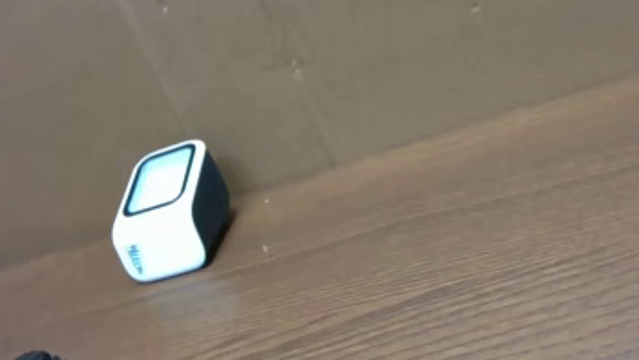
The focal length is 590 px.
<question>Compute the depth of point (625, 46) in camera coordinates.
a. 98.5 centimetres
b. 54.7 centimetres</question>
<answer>b. 54.7 centimetres</answer>
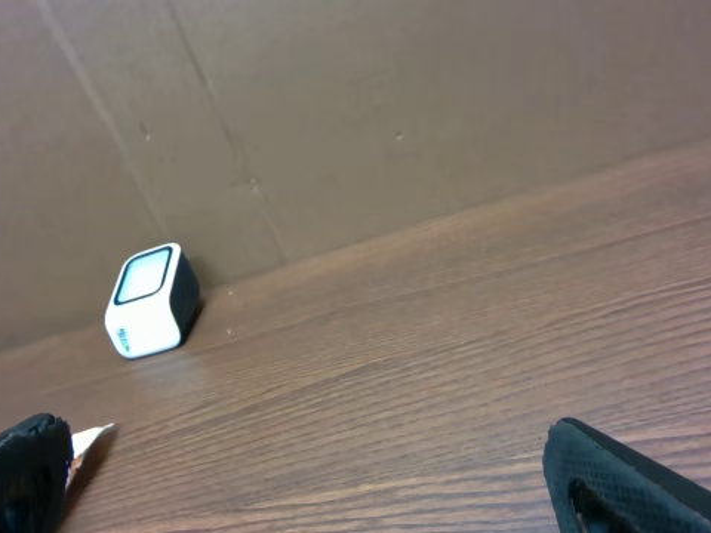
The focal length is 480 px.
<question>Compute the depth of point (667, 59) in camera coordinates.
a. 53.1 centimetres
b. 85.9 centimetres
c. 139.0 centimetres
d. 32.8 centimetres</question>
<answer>a. 53.1 centimetres</answer>
